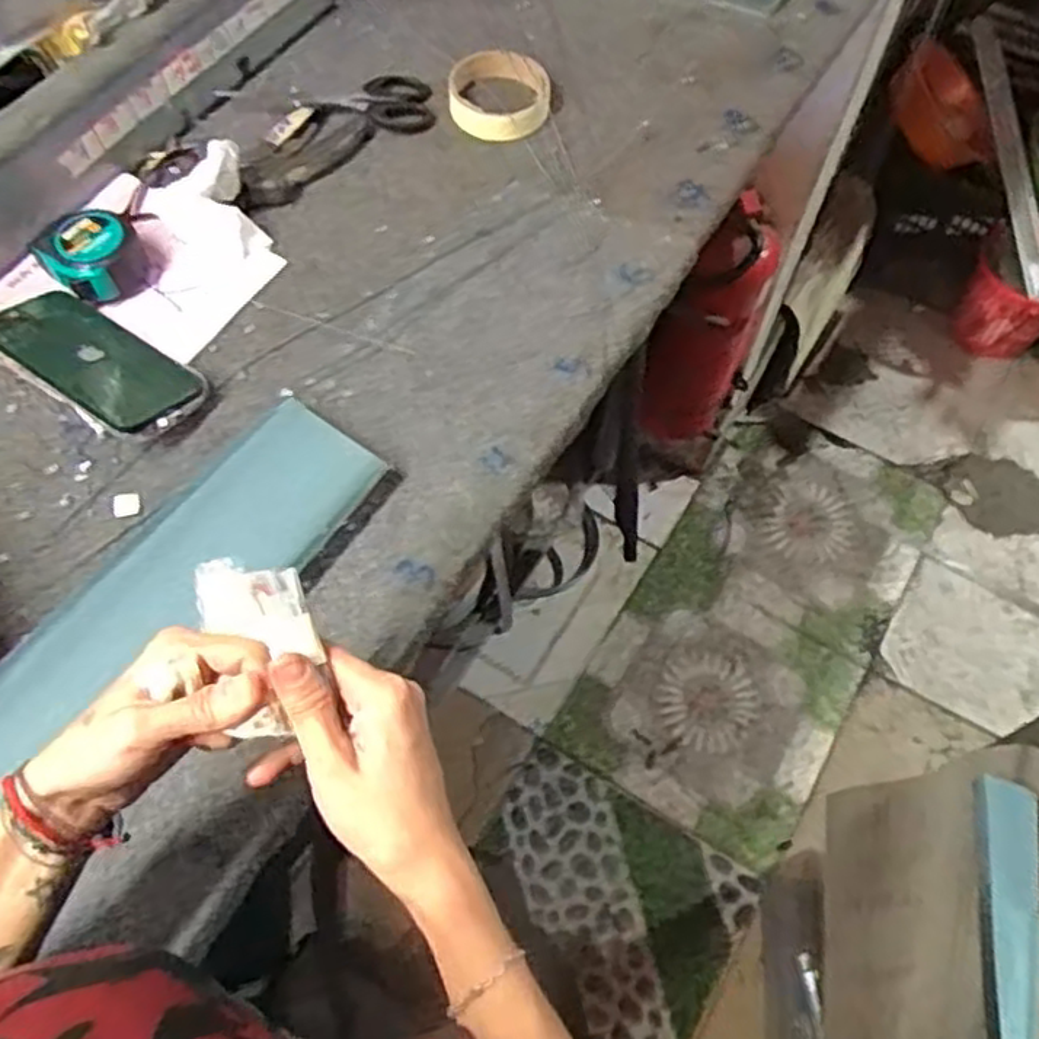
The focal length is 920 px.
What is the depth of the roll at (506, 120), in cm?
79.7
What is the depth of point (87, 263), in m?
0.661
